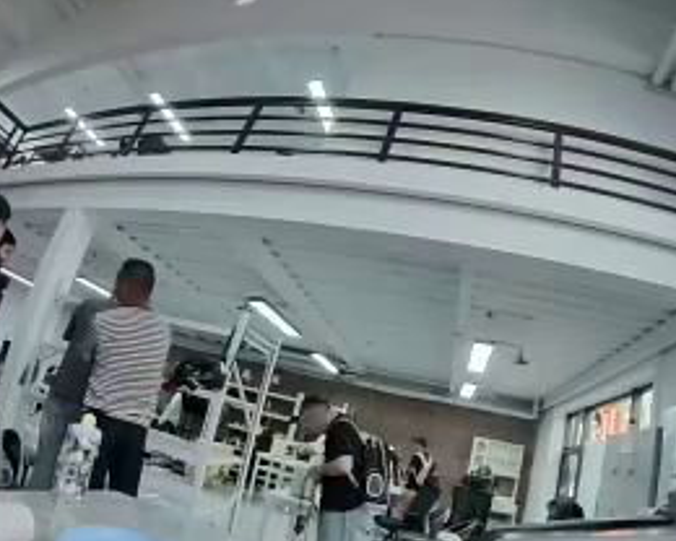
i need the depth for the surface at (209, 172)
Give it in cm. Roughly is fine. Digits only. 297
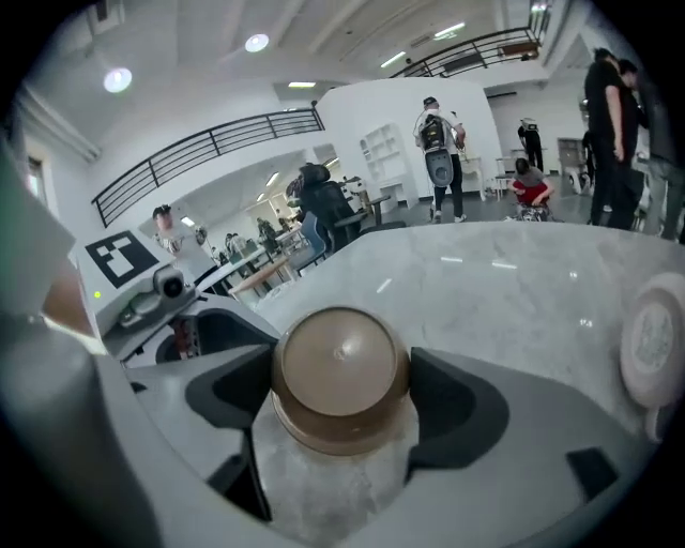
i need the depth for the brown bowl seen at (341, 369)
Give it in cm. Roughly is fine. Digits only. 7
